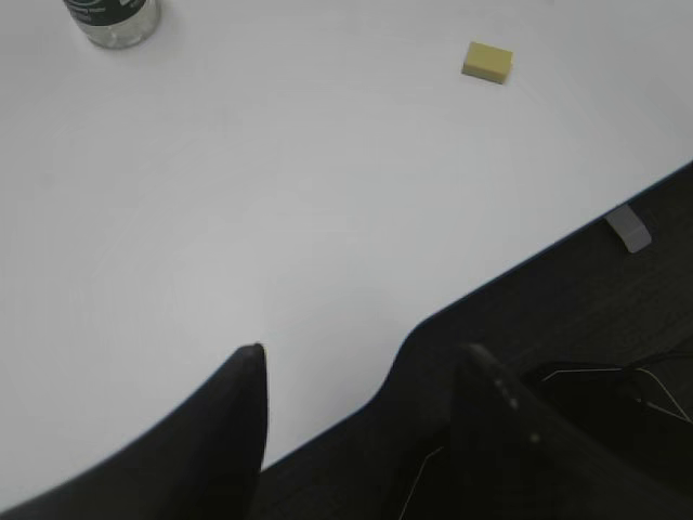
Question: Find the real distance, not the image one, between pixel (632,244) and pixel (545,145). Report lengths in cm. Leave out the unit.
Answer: 81.4

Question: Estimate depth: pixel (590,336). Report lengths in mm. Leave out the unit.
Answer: 1008

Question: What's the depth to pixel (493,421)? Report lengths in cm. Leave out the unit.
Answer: 9.1

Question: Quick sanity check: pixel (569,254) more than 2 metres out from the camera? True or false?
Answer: false

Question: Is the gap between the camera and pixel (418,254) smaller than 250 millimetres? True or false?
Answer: false

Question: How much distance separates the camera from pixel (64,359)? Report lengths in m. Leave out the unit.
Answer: 0.310

